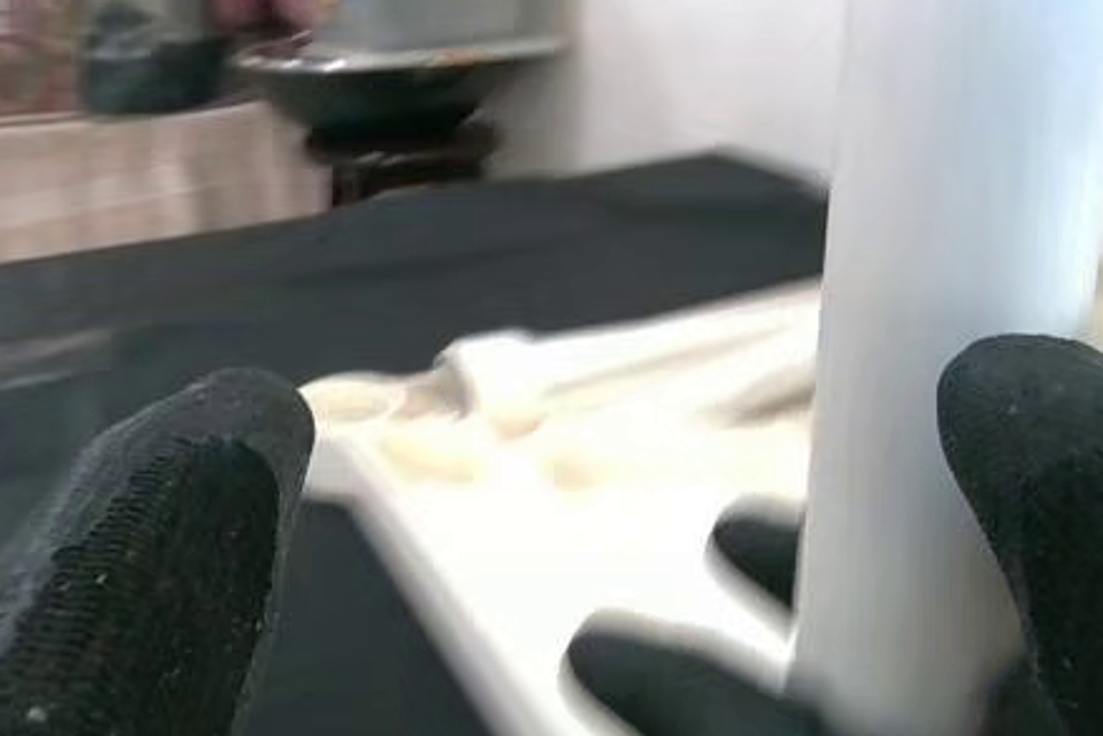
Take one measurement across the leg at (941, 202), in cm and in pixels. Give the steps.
Physical size ≈ 3.1 cm
Edge pixels: (832, 193), (1101, 216)
Apparent size = √((1101 − 832)² + (216 − 193)²) = 270 px
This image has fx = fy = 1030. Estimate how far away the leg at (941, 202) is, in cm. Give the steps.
Distance from the camera = focal length × physical size ÷ apparent size = 1030 × 3.1 ÷ 270 = 11.8 cm
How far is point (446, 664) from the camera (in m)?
0.375
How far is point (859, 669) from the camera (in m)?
0.140
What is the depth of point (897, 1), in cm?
12.0
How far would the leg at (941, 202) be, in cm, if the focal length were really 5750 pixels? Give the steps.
Distance from the camera = focal length × physical size ÷ apparent size = 5750 × 3.1 ÷ 270 = 66.0 cm
